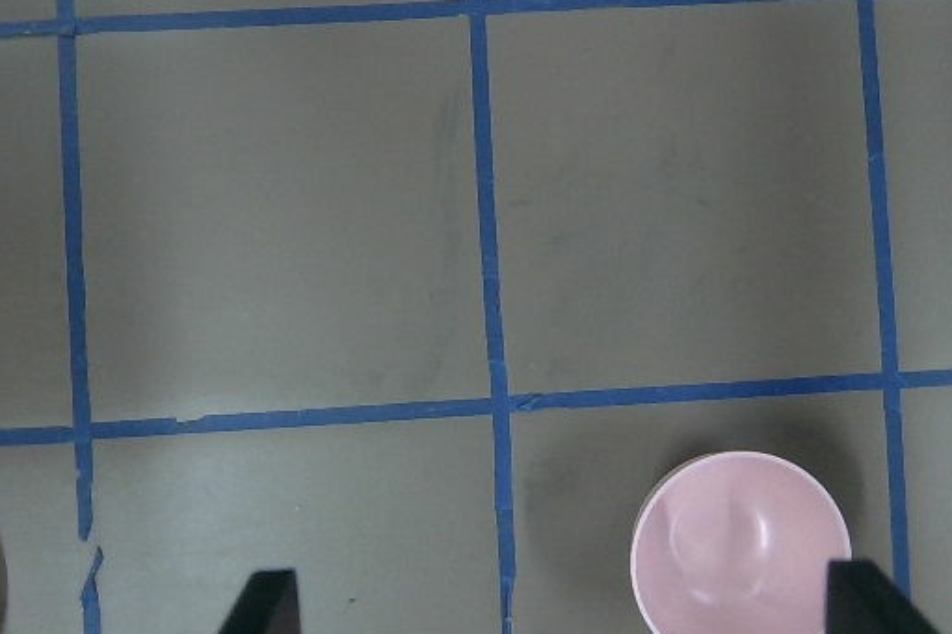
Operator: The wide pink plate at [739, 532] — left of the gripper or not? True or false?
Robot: false
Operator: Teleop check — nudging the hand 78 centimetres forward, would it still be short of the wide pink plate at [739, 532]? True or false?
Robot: false
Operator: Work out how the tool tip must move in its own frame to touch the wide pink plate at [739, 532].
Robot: right: 12.9 centimetres, down: 12.9 centimetres, forward: 33.6 centimetres
